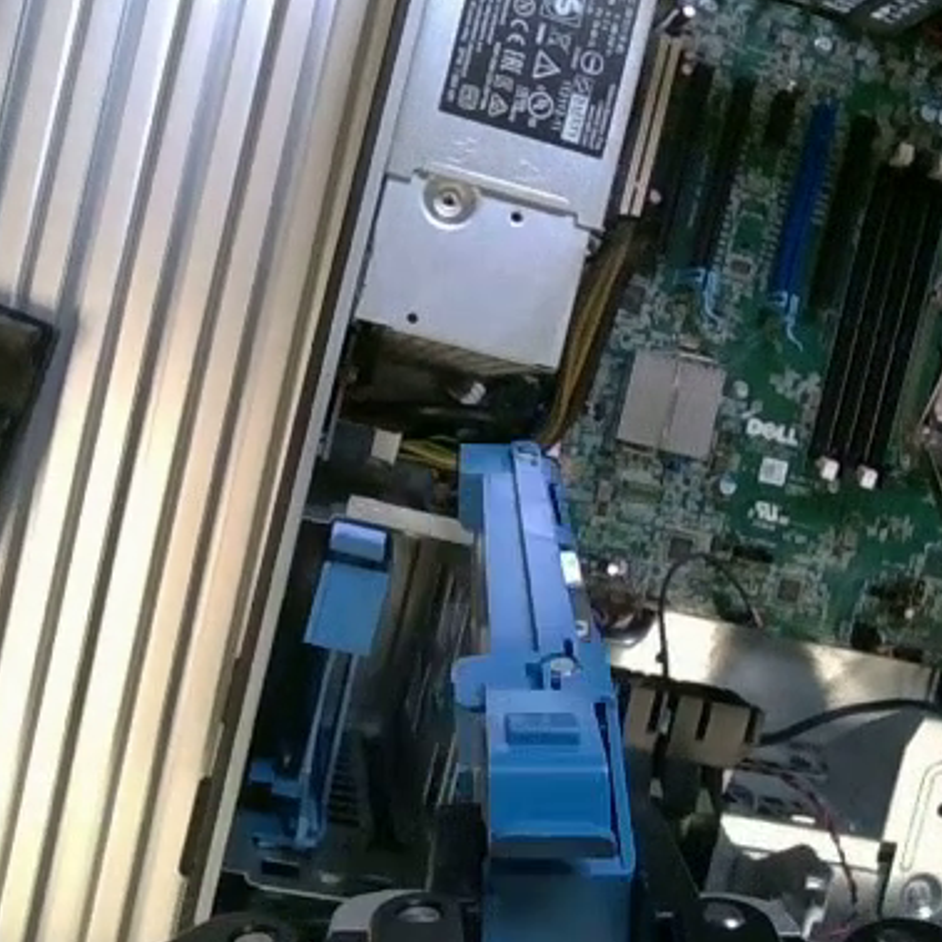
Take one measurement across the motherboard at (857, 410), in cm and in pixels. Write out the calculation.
True size ≈ 28.9 cm
Edges: (812, 638), (934, 32)
Apparent size = sqrt((934 - 812)^2 + (638 - 32)^2) = 618 px
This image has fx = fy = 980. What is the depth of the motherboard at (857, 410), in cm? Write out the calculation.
Depth = focal length * true size / apparent size = 980 * 28.9 / 618 = 45.8 cm
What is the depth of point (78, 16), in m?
0.420
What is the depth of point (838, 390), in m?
0.456
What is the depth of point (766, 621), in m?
0.460
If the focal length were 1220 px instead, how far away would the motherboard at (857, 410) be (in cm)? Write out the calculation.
Depth = focal length * true size / apparent size = 1220 * 28.9 / 618 = 57.1 cm
